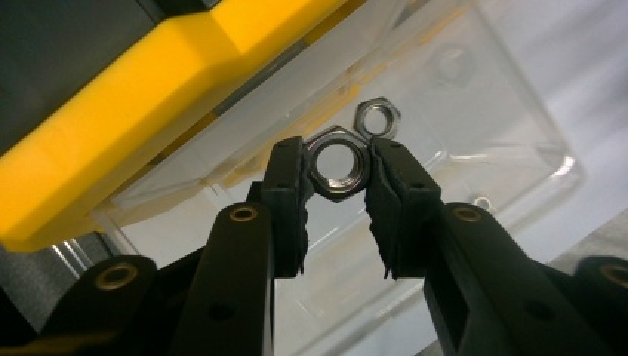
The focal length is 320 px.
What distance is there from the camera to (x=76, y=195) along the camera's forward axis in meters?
0.073

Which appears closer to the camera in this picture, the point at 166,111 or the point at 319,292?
the point at 166,111

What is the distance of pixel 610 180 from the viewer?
383 mm

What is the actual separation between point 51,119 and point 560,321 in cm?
10.3

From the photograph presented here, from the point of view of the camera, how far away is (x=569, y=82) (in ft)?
1.227

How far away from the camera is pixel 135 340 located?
0.053m

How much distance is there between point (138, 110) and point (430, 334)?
43.4 centimetres

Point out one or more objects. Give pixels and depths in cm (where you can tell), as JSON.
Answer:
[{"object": "steel hex nut", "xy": [338, 163]}, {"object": "drawer", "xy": [473, 117], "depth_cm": 37.9}]

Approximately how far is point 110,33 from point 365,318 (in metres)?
0.405

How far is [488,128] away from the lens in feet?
1.245

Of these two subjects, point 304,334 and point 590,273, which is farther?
point 304,334

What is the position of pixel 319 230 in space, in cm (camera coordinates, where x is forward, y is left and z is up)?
(39.1, -0.6, -6.3)

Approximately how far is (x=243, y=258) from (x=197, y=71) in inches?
1.61

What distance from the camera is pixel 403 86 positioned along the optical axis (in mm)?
376

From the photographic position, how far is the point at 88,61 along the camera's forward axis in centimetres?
6.8

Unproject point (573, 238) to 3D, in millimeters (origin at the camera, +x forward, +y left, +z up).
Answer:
(390, -317, -73)

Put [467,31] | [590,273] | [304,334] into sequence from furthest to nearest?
[304,334]
[467,31]
[590,273]

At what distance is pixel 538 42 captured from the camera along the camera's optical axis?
0.371m
